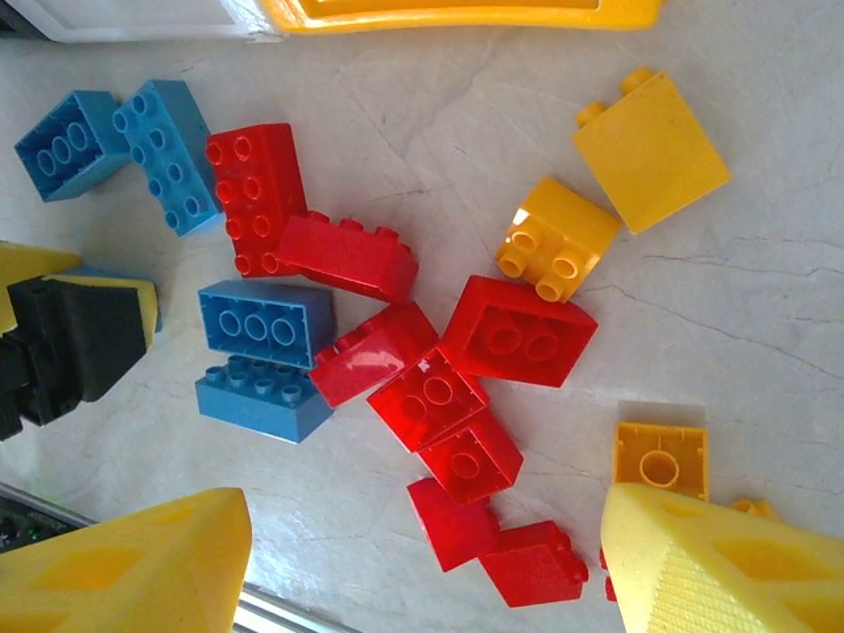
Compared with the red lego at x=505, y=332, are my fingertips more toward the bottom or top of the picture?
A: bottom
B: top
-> A: bottom
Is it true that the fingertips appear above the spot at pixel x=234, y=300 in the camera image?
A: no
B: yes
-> A: no
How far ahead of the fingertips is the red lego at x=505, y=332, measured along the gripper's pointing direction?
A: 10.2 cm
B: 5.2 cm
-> A: 10.2 cm
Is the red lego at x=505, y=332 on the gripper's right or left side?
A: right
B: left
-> A: right
